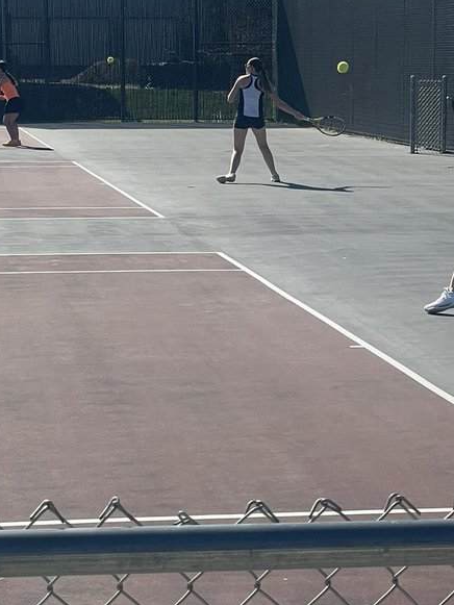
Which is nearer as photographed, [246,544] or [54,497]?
[246,544]

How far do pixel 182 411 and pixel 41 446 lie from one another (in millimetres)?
1118

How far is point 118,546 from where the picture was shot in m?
2.66

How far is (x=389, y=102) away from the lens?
114 ft

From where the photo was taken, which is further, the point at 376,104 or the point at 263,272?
the point at 376,104

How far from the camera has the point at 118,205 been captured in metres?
21.4

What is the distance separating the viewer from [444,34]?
31.3 meters

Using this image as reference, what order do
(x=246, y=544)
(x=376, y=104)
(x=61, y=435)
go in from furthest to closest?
(x=376, y=104) → (x=61, y=435) → (x=246, y=544)

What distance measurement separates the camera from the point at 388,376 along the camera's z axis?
10.5 meters

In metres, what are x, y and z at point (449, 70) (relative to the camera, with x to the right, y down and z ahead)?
(4.19, -4.38, 31.01)

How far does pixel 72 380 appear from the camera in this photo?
10.3 m

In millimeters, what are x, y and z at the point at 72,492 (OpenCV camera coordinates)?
(-730, 895, 7664)

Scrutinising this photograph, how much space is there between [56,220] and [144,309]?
22.1ft

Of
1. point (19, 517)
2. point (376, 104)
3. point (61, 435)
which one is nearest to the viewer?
point (19, 517)

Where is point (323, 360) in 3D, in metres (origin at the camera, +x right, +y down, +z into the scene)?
(0.65, 0.39, 11.01)

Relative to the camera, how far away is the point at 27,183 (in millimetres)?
24606

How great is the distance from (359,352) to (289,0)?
33.2 meters

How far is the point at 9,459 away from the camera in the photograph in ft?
27.1

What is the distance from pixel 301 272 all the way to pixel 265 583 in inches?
350

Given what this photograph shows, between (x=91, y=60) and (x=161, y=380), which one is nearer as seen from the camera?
(x=161, y=380)

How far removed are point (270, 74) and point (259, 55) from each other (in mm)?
907

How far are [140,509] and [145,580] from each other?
39.4 inches

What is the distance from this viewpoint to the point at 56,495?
763cm
